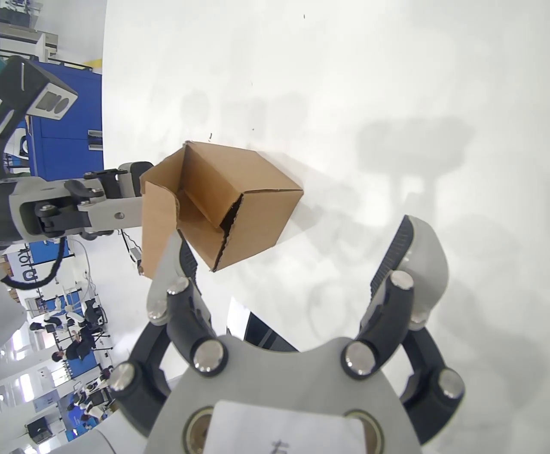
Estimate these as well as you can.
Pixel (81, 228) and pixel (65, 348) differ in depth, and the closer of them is pixel (81, 228).
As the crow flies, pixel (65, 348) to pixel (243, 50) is 636.9 cm.
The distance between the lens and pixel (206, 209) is 15.9 cm.
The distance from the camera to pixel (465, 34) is 11.9 cm.
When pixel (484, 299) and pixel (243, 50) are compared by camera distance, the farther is pixel (243, 50).
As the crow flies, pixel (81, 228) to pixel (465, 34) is 29.5 cm.
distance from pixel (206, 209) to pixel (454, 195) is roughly 17.8 cm
